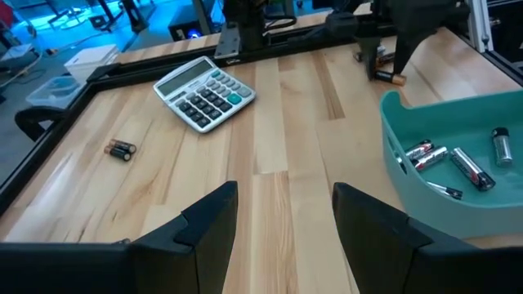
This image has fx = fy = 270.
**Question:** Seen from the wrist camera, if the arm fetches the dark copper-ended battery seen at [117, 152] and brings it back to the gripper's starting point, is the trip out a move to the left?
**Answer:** Yes

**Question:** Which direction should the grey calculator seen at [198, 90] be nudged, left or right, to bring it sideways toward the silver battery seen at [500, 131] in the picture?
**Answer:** Right

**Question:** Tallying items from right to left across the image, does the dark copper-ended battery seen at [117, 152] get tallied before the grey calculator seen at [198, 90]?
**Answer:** No

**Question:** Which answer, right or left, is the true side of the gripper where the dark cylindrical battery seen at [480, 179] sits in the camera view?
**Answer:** Right

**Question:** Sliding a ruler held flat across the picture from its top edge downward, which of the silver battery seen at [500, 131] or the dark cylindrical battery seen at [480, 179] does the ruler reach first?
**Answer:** The silver battery

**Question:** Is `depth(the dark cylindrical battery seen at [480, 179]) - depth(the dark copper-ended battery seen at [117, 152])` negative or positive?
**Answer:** Negative

